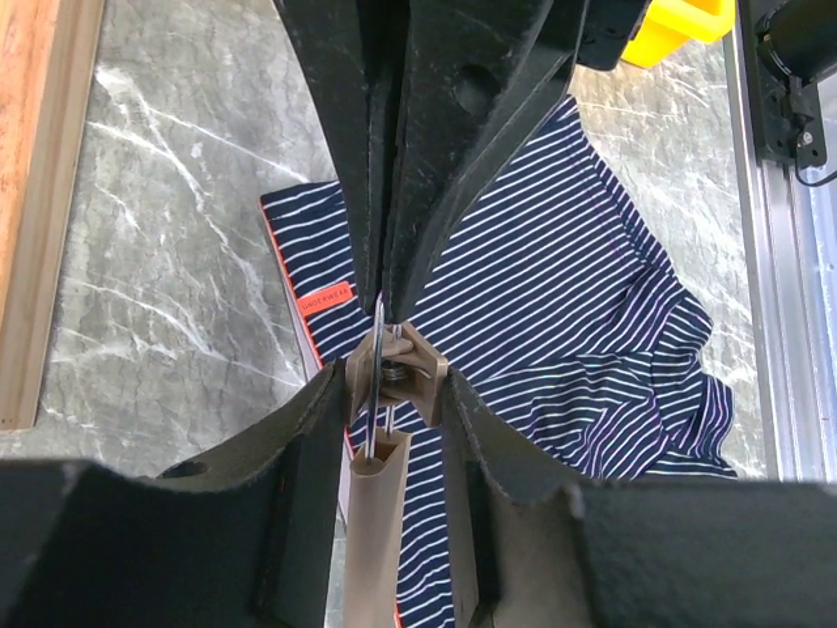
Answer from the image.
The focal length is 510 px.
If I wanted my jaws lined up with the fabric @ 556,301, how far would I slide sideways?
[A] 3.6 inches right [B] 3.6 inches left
A

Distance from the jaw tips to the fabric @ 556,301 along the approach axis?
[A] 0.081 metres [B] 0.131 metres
B

